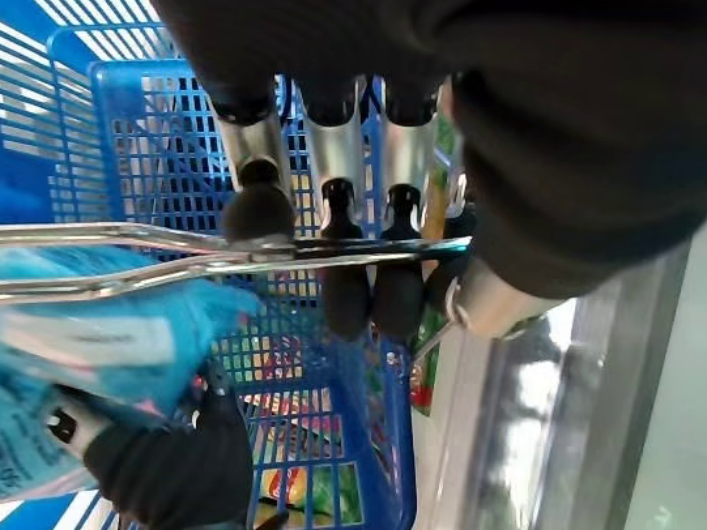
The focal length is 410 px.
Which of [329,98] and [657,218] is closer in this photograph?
[657,218]

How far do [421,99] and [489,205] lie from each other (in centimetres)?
6.0

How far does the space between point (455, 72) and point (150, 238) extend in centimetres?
10.5

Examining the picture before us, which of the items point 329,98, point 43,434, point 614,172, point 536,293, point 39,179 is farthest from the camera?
point 39,179

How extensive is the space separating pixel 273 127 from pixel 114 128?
40.0 centimetres

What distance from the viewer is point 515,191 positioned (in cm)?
6.9

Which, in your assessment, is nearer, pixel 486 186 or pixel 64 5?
pixel 486 186

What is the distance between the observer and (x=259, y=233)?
0.119 metres

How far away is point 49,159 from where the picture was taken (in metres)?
0.351

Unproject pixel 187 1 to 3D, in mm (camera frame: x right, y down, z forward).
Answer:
(-26, -40, 66)

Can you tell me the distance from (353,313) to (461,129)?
0.072 metres

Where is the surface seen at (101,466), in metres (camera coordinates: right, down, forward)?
(-0.136, 0.109, 0.208)

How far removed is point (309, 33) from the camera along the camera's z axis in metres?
0.069

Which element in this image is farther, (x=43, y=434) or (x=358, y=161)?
(x=43, y=434)

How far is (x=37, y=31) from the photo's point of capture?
339 millimetres

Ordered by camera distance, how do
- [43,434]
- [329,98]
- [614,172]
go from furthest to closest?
[43,434] → [329,98] → [614,172]

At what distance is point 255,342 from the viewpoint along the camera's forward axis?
1.499ft

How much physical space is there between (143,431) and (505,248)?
22.8cm

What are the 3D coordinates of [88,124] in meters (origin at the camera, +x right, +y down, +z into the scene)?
(-0.260, -0.137, 0.407)

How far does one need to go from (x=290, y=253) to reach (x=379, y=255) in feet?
0.088

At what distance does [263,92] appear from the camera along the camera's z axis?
102 millimetres

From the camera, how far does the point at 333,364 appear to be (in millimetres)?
460

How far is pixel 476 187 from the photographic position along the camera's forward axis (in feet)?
0.245
